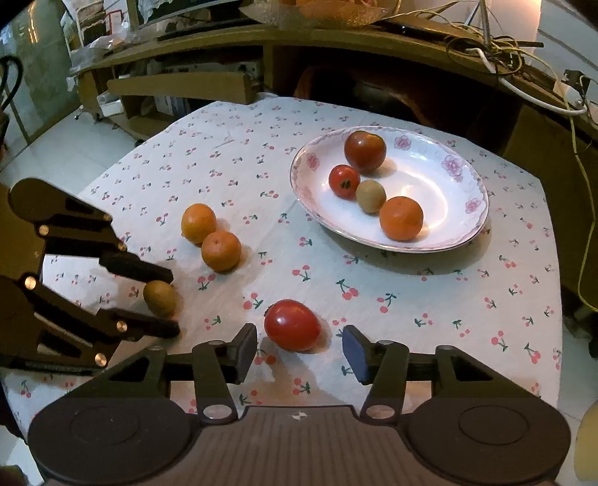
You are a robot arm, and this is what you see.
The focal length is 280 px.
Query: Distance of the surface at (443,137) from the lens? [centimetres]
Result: I'd say 31.5cm.
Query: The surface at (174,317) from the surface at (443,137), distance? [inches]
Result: Close to 14.9in.
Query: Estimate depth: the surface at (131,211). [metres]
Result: Roughly 0.260m from the viewpoint.
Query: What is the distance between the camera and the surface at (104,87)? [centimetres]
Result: 84.1cm, roughly.
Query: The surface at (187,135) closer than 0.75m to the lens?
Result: yes
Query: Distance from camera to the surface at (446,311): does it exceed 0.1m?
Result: yes
